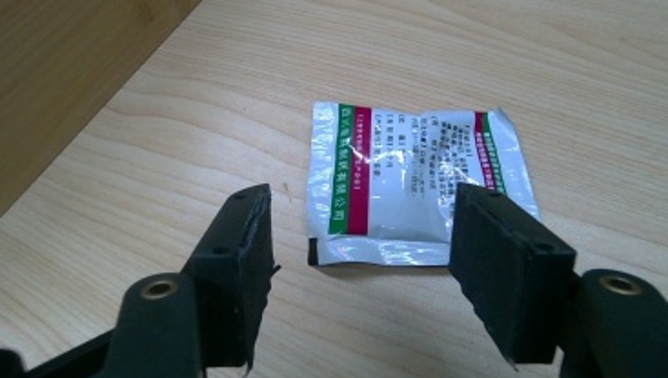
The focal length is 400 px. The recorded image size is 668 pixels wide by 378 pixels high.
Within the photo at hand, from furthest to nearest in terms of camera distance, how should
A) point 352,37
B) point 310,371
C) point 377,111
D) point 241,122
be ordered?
point 352,37, point 241,122, point 377,111, point 310,371

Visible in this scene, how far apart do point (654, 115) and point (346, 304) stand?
0.485 feet

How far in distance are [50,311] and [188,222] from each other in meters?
0.056

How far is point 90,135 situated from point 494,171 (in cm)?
17.9

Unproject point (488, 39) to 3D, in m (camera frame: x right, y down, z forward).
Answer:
(0.076, -0.074, 0.194)

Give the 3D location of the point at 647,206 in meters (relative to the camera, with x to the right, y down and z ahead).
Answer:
(0.113, 0.006, 0.143)

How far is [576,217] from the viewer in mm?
143

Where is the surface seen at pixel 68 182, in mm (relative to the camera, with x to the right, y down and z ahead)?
(-116, -3, 170)

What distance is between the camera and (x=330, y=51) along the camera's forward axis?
0.198 metres

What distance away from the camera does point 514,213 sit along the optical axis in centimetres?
8.2

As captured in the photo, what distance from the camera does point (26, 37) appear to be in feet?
0.491

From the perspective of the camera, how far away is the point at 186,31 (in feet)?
0.711

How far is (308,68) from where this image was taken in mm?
194

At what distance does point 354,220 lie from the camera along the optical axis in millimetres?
139

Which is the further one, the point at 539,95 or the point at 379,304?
the point at 539,95

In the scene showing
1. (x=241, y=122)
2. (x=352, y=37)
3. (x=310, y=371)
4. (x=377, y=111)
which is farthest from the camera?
(x=352, y=37)

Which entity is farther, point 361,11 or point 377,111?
point 361,11

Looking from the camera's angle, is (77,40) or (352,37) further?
(352,37)

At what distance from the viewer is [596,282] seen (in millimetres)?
66

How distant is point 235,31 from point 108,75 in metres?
0.068

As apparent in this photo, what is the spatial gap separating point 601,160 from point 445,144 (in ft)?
0.201

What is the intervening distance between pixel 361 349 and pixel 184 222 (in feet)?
0.271

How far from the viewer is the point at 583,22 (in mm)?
194
